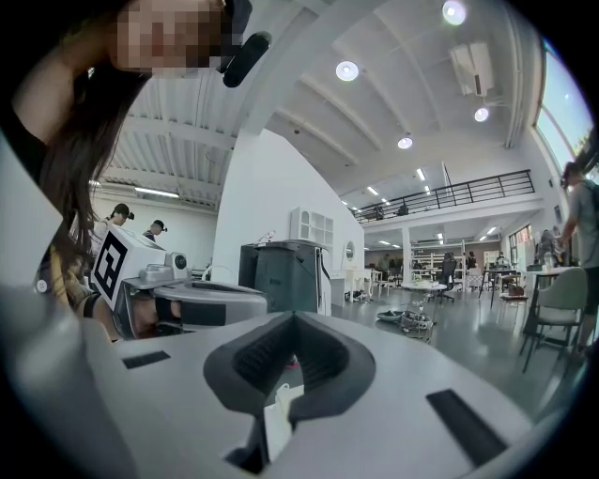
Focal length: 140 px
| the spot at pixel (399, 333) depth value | 1.34 m |
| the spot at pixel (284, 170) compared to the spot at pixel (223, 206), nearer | The spot at pixel (223, 206) |
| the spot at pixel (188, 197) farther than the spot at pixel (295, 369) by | 2.17 m |
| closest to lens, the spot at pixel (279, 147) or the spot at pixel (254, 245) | The spot at pixel (254, 245) |
